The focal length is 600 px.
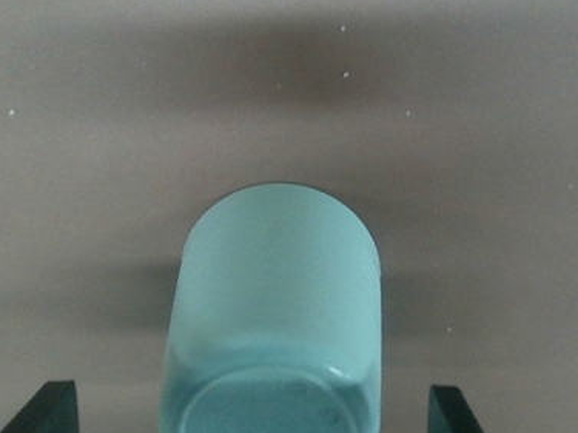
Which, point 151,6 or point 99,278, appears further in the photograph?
point 99,278

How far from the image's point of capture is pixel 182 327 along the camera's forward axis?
0.541 feet

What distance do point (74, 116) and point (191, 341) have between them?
0.316 ft

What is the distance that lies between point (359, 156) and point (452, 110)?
35mm

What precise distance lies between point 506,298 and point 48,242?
0.173 meters

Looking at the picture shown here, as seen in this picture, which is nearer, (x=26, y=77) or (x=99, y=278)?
(x=26, y=77)

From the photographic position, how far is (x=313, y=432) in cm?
14.7

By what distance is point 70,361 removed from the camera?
0.243 m

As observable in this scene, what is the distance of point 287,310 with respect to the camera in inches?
5.98

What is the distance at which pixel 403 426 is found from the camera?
25.1 cm

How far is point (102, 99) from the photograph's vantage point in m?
0.201

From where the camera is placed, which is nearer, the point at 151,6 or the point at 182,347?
the point at 182,347

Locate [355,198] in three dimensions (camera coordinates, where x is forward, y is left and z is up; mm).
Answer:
(213, -24, 7)

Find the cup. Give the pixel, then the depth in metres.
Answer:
[273, 350], 0.140 metres

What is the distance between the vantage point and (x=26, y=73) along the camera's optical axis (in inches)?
7.81

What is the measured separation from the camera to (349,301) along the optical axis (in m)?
0.167

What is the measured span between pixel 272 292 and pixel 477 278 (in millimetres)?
98

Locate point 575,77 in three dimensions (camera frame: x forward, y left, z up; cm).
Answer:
(19.3, -9.5, 4.6)
